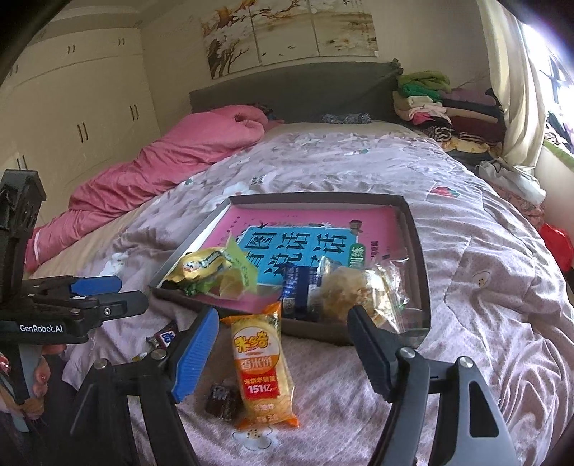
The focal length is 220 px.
Input: Calculate the distance from the surface at (461, 293) to the surface at (243, 243).
Output: 29.8 centimeters
Input: Locate the orange rice-cracker packet and estimate the distance from the camera (cm).
Output: (262, 362), 14.5 centimeters
Input: Give a pixel on the pink duvet, and its distance along the optical axis in cm.
Output: (161, 169), 65.7 centimeters
Input: Give the pixel coordinates of a small dark sweet.
Output: (222, 396)
